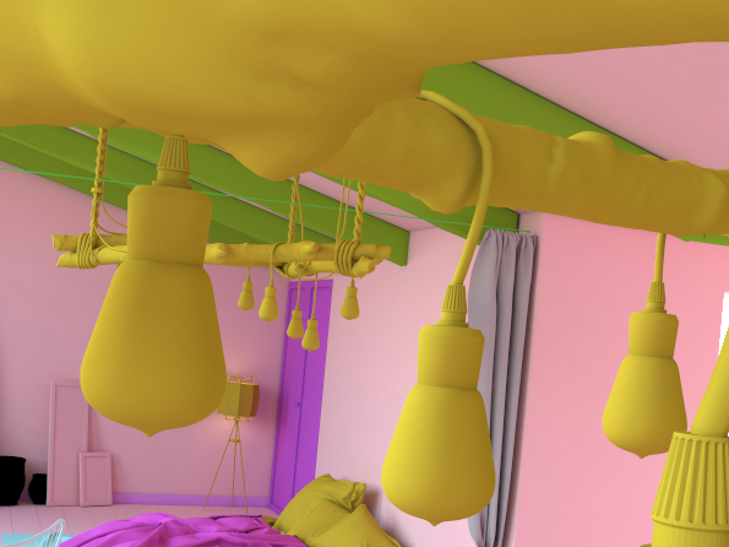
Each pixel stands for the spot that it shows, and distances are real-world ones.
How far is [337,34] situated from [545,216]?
6.55 m

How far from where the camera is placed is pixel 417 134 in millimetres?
924

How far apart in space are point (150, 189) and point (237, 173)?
7.83m

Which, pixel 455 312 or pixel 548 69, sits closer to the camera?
pixel 455 312

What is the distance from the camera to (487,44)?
0.31m

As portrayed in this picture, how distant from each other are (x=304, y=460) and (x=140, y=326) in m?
10.6

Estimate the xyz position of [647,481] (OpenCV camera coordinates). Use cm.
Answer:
(186, 136, 697)

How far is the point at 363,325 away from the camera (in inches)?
387

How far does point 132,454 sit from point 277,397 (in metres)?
1.69

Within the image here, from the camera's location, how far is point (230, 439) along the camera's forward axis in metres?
11.8

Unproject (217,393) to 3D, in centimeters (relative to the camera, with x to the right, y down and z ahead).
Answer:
(-10, 8, 77)

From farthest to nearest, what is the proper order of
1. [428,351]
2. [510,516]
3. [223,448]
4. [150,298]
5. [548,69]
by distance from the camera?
[223,448], [510,516], [548,69], [428,351], [150,298]

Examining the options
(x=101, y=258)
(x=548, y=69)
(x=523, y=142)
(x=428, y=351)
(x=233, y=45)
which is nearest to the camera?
(x=233, y=45)

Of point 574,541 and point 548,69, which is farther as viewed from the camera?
point 574,541

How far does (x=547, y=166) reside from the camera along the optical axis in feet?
3.37

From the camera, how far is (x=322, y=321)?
11106 mm

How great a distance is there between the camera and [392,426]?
29.1 ft

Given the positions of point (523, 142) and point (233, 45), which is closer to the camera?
point (233, 45)

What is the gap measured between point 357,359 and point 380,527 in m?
1.92

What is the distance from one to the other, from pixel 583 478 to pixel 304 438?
4932 millimetres

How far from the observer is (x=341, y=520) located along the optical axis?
8573 millimetres

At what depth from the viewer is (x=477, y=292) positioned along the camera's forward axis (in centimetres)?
675

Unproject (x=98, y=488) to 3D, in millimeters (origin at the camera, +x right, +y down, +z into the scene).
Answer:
(-2800, 2272, 11535)
